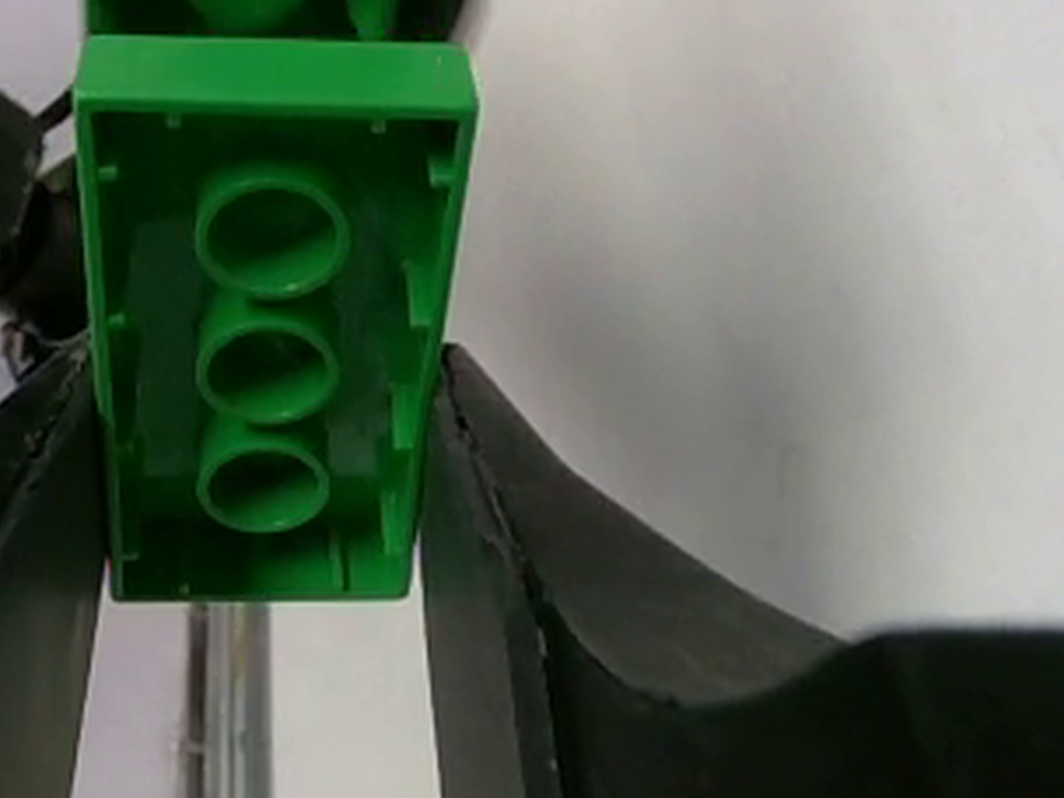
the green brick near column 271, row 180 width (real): 0.031 m
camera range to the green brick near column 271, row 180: 0.111 m
